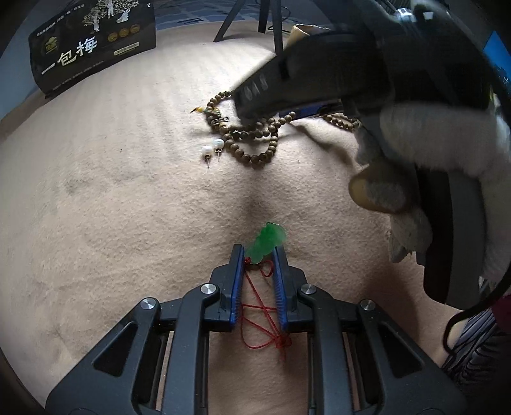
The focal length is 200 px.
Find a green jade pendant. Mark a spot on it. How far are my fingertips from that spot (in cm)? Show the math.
Where the fingertips would meet: at (255, 252), depth ≈ 13.1 cm
Green jade pendant: at (267, 244), depth ≈ 12.4 cm
Forward = object depth - fingertip depth = 12.4 - 13.1 = -0.7 cm
Right of the fingertips ≈ 0.7 cm
Down from the fingertips ≈ -0.8 cm
Distance = sqrt(forward^2 + right^2 + down^2) = sqrt((-0.7)^2 + 0.7^2 + (-0.8)^2) = 1.3 cm
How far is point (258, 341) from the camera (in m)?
0.100
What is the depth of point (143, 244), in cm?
11.3
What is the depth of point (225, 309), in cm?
6.8
